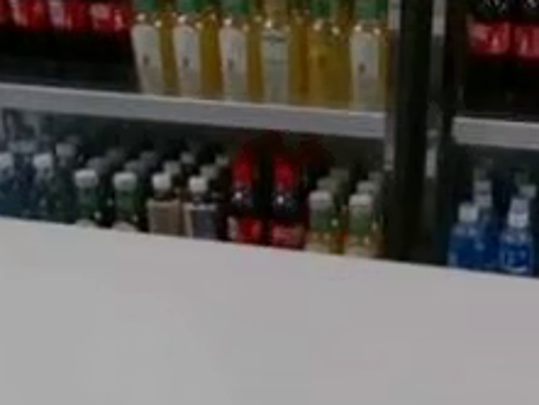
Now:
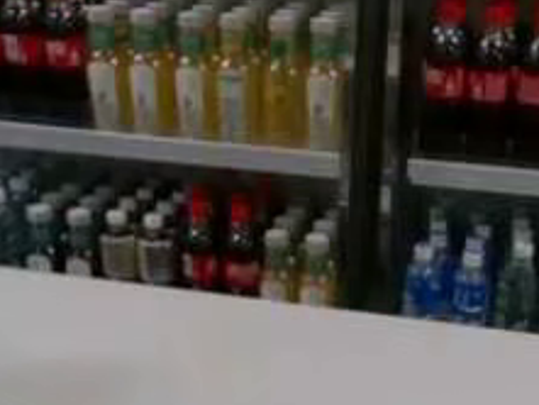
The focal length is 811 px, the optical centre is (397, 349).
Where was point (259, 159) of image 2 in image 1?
[303, 121]
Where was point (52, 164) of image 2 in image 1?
[98, 130]
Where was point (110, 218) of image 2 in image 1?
[156, 182]
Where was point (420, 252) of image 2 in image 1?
[465, 213]
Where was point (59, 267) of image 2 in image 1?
[103, 228]
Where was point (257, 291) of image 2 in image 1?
[298, 250]
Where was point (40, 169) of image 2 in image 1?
[86, 135]
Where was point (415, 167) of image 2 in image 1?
[460, 125]
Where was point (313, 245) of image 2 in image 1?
[357, 206]
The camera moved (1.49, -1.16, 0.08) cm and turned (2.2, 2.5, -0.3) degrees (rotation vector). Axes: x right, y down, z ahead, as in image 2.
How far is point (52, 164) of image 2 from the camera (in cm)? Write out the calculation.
In image 1: (98, 130)
Lens distortion: small
Corrected for the turn = (98, 130) rotated by (-2.2, -2.5, 0.3) degrees = (61, 158)
Parallax in x = 61 - 52 = 9 px, too small to triangulate
Depth by eye ≈ 159.1 cm
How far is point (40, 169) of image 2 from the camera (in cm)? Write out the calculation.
In image 1: (86, 135)
Lens distortion: small
Corrected for the turn = (86, 135) rotated by (-2.2, -2.5, 0.3) degrees = (49, 163)
Parallax in x = 49 - 40 = 9 px, too small to triangulate
Depth by eye ≈ 156.7 cm
